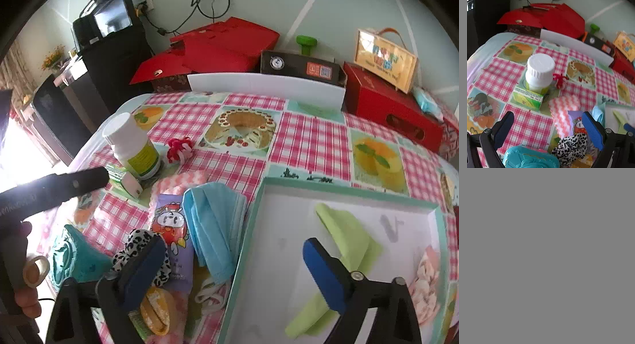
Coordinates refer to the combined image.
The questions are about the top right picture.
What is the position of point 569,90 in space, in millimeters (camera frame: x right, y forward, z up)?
(53, 254, -20)

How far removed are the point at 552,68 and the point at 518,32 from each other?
0.546 metres

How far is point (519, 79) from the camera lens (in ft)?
0.783

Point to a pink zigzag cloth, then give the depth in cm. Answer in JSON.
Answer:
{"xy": [563, 108], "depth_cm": 20.3}

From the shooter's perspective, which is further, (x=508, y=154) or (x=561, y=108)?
(x=561, y=108)

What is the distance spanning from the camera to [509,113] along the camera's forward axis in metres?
0.095

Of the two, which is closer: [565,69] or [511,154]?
[511,154]

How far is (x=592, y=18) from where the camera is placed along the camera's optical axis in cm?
46.6

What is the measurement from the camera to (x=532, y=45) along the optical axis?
1.056ft

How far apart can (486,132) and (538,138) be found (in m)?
0.139

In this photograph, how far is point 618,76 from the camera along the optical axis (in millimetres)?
356

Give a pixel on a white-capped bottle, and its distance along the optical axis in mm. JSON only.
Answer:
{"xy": [538, 74], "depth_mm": 145}

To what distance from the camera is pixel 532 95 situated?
17.4 centimetres

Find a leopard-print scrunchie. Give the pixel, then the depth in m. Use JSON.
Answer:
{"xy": [570, 147], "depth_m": 0.130}

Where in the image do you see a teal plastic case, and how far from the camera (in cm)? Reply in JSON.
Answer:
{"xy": [531, 163], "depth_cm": 7.8}

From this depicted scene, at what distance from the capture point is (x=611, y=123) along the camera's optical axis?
8.50 inches

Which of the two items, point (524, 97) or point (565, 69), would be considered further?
point (565, 69)

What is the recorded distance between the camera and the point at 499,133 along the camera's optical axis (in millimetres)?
64

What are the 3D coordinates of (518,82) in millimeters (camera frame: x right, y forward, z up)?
(-88, 232, 3)

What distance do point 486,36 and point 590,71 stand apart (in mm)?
664

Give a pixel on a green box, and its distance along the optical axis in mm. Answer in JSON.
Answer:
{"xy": [527, 98], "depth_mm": 170}

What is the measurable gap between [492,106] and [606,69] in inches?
17.84
